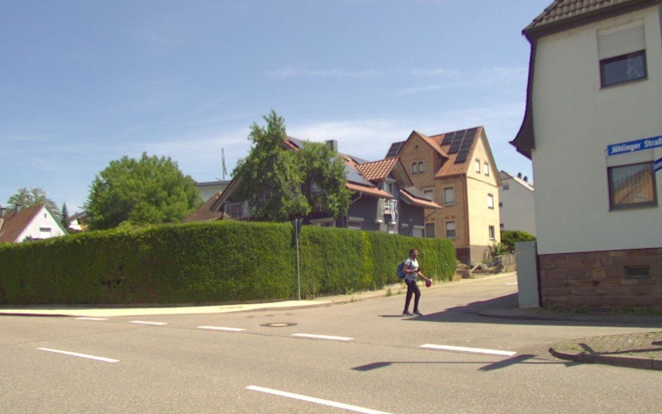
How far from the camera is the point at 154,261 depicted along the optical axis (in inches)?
727

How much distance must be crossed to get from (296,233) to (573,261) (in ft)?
35.5

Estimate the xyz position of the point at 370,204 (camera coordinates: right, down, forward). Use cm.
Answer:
(232, -13, 3211)

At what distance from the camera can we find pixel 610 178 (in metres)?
13.0

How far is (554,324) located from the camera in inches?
439

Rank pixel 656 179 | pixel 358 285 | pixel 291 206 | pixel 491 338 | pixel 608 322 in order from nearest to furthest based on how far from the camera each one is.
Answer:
pixel 491 338
pixel 608 322
pixel 656 179
pixel 291 206
pixel 358 285

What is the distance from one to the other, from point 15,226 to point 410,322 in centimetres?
5724

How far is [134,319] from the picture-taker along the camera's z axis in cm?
1496

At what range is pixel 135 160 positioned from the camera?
69329mm

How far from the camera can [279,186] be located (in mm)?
23350

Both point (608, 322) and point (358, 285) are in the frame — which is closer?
point (608, 322)

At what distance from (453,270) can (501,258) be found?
14905 mm

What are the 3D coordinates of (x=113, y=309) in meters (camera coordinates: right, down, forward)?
(-7.66, 3.49, 18.31)

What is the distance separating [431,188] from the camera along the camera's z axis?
51208 millimetres

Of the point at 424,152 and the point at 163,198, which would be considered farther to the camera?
the point at 163,198

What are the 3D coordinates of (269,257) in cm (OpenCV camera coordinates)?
(-233, 184, 1996)

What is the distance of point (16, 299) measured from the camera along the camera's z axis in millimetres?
21773

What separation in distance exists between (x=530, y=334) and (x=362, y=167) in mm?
26408

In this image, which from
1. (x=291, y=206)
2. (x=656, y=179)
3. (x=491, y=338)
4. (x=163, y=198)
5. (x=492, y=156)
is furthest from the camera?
(x=163, y=198)

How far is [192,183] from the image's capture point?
72684 millimetres

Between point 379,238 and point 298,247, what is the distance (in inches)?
275

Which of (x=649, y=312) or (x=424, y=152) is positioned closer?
(x=649, y=312)

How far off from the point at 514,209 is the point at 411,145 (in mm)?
25310
